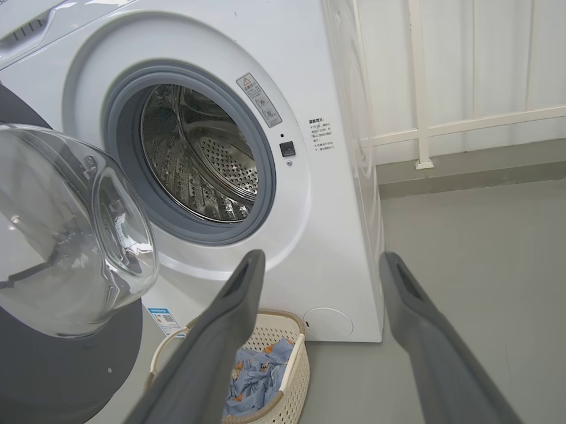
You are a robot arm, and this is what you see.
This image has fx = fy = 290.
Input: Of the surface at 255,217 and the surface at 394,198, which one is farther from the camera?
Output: the surface at 394,198
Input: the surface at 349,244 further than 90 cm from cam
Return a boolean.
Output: false
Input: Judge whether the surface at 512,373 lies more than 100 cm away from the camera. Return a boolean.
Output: false
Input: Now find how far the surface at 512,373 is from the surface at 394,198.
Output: 78.6 cm
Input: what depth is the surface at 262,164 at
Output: 46.6 cm
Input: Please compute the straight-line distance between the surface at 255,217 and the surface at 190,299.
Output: 30.0 cm
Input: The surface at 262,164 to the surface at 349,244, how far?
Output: 19.6 cm
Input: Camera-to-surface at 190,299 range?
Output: 68.9 cm
